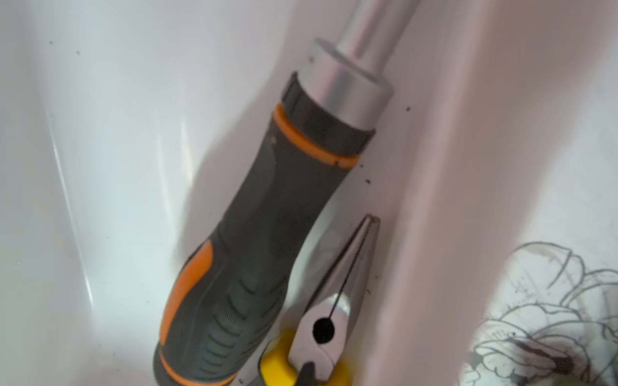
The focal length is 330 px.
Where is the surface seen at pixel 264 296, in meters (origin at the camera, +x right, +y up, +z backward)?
(-0.013, -0.029, -0.104)

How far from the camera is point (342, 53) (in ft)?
0.258

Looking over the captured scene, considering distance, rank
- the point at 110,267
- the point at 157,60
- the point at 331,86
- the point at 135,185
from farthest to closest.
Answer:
the point at 110,267 → the point at 135,185 → the point at 157,60 → the point at 331,86

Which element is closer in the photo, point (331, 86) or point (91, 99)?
point (331, 86)

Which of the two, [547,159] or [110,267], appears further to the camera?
[110,267]

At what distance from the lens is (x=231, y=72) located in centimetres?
10.1

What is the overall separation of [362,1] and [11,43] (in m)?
0.115

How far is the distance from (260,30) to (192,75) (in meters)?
0.026

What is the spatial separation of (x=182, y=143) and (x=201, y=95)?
0.019 m

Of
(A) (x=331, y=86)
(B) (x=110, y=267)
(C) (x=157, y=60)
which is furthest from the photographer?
(B) (x=110, y=267)

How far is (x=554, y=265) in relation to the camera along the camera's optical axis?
93 mm

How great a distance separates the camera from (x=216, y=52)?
10.0 centimetres

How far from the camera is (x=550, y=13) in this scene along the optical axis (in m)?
0.072

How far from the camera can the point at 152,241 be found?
0.146 metres

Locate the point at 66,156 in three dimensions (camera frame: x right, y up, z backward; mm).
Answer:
(-94, 13, -141)

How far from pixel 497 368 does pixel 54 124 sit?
0.183 meters

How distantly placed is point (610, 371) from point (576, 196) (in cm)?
6.0

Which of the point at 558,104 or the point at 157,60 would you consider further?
the point at 157,60

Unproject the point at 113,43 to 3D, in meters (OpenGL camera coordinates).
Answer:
(-0.060, 0.044, -0.111)

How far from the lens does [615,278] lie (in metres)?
0.087

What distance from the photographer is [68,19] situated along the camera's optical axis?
0.372 ft

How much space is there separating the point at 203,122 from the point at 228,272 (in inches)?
1.80

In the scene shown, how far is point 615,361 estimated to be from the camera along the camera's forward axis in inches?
3.77
